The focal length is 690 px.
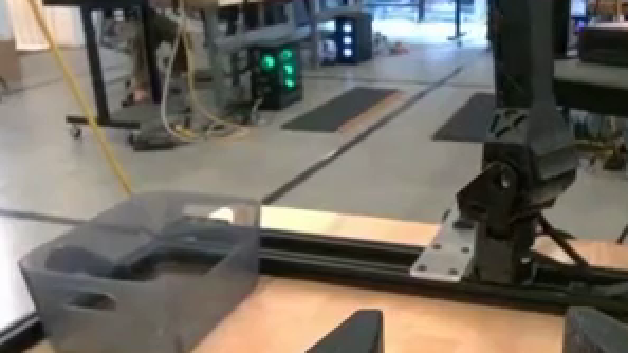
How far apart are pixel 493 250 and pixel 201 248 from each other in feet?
0.995

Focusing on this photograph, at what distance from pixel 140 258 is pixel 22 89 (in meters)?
5.600

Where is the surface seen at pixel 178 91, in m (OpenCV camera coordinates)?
(-0.900, -0.567, 4.898)

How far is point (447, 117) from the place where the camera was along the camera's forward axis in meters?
4.726

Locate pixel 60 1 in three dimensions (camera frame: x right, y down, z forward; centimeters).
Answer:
(-144.9, -100.9, 428.4)

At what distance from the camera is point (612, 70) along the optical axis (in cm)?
97.3

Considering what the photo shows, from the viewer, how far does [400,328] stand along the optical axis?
1.934ft

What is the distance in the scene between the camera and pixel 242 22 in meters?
5.131

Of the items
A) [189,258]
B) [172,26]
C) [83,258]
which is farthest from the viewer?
[172,26]

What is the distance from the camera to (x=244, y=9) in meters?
5.193

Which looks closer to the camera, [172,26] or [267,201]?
[267,201]

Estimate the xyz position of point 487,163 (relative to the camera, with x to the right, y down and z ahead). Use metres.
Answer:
(0.155, -0.011, 0.600)

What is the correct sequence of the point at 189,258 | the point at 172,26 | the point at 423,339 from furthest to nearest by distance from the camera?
the point at 172,26
the point at 189,258
the point at 423,339

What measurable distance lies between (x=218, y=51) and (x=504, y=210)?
14.716 feet

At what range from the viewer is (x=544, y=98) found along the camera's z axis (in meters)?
0.575

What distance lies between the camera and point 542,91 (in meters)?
0.573

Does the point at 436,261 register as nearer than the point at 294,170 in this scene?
Yes

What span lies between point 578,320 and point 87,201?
3.568 m

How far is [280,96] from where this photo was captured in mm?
5226

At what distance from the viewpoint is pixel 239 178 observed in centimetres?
365.6

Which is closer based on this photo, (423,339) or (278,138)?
(423,339)

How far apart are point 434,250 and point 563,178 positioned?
0.514 ft

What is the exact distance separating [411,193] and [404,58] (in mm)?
3131
